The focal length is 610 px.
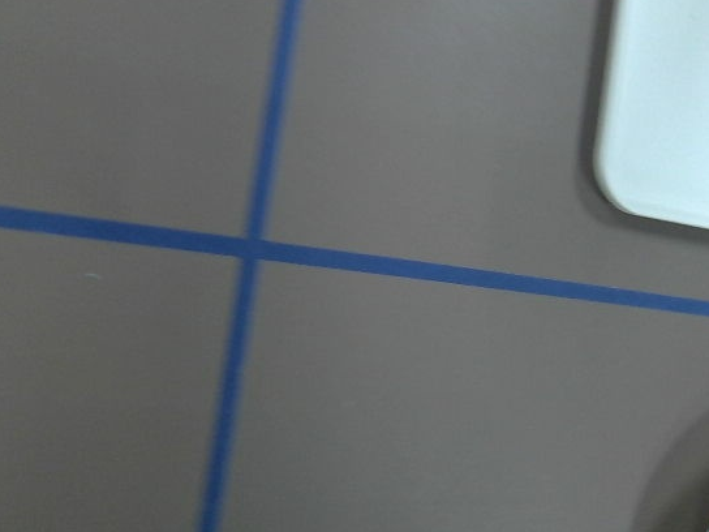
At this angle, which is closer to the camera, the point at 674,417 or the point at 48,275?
the point at 48,275

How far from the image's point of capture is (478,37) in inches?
13.99

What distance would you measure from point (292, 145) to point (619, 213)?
21.3 centimetres

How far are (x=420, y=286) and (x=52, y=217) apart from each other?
7.55 inches

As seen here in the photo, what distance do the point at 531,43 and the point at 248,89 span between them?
0.173 meters

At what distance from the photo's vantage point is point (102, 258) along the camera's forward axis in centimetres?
29.8

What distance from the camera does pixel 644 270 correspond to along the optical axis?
0.390 m

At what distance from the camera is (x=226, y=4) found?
315 millimetres

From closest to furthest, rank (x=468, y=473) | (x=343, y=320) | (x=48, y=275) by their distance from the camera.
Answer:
(x=48, y=275) → (x=343, y=320) → (x=468, y=473)

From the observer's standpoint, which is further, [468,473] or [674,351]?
[674,351]

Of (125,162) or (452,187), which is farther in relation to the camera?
(452,187)

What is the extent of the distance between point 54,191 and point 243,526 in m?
0.193

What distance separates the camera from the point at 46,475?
29.2 cm

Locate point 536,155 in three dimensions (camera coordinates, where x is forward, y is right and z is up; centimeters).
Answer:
(36.6, 11.0, 6.7)

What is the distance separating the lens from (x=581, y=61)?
0.374m

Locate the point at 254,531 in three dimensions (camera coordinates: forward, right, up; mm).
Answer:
(318, -52, -140)

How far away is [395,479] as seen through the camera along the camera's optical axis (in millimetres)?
341

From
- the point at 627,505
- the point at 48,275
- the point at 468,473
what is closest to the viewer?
the point at 48,275

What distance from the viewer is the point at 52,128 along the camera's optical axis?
29.2 centimetres

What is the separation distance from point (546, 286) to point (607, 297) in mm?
46

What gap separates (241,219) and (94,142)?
0.257ft

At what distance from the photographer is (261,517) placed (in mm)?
319

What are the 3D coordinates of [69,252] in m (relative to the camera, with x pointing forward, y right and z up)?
(0.294, -0.136, 0.007)
